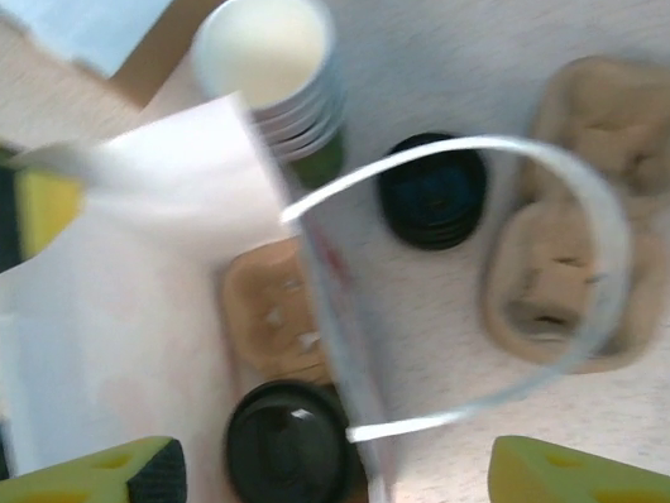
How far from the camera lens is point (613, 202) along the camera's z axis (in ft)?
1.06

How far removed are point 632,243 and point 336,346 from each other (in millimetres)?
243

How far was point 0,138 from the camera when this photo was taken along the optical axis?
553 mm

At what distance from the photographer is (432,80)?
0.48m

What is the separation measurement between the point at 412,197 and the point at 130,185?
9.18 inches

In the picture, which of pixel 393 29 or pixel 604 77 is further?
pixel 393 29

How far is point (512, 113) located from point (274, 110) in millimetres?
251

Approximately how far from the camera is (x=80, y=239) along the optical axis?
25.5cm

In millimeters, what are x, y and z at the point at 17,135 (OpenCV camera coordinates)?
(-356, -129, 550)

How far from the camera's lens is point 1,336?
19.4cm

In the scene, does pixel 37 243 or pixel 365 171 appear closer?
pixel 365 171

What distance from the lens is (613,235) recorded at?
322 mm

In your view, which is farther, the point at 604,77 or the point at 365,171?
the point at 604,77

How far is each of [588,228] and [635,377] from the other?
14.6cm

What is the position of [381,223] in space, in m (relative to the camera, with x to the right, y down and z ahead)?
(0.041, -0.025, 0.452)

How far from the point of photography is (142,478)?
73 mm

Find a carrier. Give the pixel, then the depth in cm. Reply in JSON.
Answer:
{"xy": [268, 322], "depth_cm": 42.0}

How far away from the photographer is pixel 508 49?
474mm
